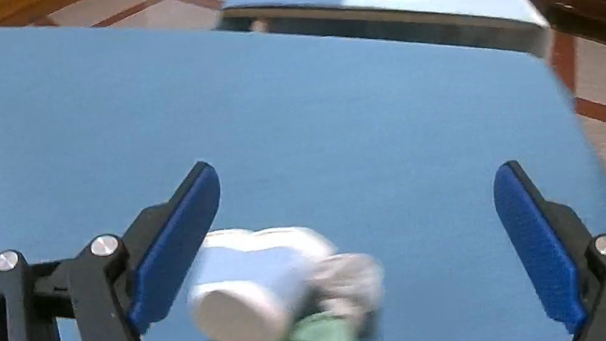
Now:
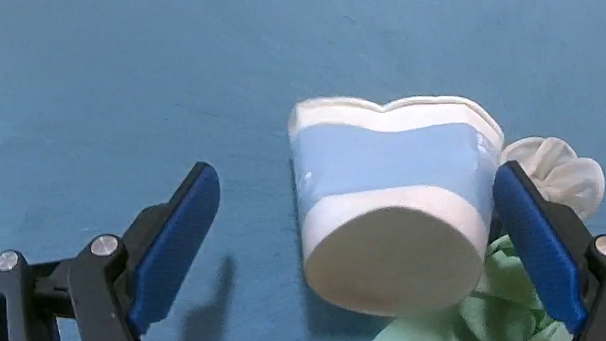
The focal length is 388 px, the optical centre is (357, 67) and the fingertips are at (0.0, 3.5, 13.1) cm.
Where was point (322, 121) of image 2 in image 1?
[212, 245]
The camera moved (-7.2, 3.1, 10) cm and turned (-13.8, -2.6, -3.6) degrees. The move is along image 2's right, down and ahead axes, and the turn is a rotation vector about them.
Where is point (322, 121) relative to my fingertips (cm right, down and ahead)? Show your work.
Match in image 1: (212, 245)
Lens distortion: too large to triangulate
Depth by eye ~ 13.7 cm
Right of the camera = (x - centre x) * depth / focal length = (322 - 357) * 13.7 / 388 = -1.2 cm
Down from the camera = (y - centre y) * depth / focal length = (121 - 67) * 13.7 / 388 = 1.9 cm
From the fingertips = (right, down, depth) - fingertips = (-1.2, 1.9, 13.7) - (0.0, 3.5, 13.1) = (-1.2, -1.6, 0.6) cm
Between the fingers? maybe
